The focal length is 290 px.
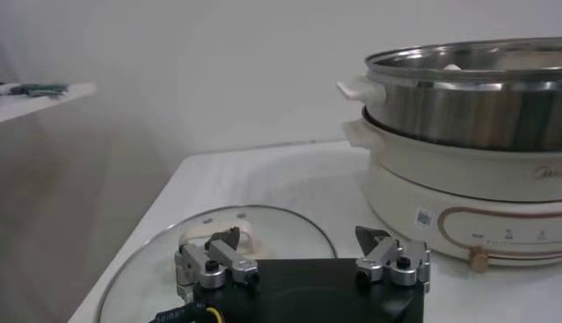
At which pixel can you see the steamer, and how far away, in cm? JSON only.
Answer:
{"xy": [465, 96], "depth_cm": 26.1}

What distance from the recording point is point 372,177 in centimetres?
40.7

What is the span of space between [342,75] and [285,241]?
0.429 metres

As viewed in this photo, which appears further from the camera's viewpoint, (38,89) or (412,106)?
(38,89)

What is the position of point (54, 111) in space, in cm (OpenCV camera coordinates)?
(-53.8, -13.1, 68.1)

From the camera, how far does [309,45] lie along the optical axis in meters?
0.631

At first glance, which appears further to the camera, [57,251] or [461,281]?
[57,251]

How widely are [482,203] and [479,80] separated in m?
0.120

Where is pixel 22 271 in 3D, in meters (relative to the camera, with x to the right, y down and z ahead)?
(-0.785, 0.319, 0.872)

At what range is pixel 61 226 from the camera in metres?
0.815

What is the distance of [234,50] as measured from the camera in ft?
2.084

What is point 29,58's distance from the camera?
2.088ft

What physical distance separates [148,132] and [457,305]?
69.4cm

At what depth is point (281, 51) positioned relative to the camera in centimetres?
63.7

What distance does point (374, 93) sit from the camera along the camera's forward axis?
0.336 m

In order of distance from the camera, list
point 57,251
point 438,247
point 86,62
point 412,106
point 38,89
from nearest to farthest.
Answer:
point 412,106 < point 438,247 < point 38,89 < point 86,62 < point 57,251

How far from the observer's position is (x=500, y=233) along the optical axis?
0.290 metres

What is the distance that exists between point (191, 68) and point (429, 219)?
0.566m
